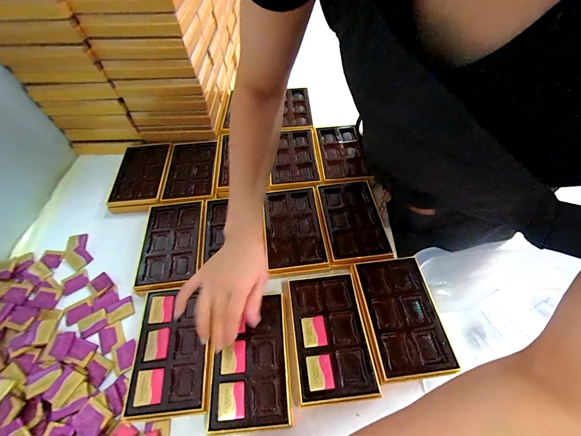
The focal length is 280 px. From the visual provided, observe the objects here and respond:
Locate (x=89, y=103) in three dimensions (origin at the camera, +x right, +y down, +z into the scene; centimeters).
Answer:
(-45.0, -25.7, 62.7)

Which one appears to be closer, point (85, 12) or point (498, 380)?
point (498, 380)

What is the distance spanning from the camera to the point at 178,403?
0.355 metres

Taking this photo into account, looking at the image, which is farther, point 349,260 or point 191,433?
point 349,260

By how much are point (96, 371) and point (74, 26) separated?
1.750 ft

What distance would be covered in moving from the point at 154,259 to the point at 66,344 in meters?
0.165

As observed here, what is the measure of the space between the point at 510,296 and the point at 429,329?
621 mm

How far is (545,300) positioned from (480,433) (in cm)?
73.0

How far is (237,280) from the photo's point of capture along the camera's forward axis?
35.2 centimetres

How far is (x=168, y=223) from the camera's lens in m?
0.516

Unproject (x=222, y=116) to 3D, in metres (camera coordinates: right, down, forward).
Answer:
(-0.164, -0.246, 0.682)

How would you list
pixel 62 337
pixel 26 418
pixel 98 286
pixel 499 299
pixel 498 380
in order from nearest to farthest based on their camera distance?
1. pixel 498 380
2. pixel 26 418
3. pixel 62 337
4. pixel 98 286
5. pixel 499 299

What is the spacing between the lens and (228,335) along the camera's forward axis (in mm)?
356

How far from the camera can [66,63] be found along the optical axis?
1.881 ft

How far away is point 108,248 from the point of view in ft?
1.725

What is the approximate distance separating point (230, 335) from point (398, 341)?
0.229m

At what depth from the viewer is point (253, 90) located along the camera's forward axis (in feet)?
1.242

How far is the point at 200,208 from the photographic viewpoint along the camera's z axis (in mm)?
528

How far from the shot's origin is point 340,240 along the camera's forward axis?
484mm

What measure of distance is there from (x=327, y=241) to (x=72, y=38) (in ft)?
2.568

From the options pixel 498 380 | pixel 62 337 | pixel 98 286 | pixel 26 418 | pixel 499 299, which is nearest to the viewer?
pixel 498 380

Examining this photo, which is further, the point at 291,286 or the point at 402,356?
the point at 291,286

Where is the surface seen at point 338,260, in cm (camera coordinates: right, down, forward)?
(7.9, 7.0, 45.7)
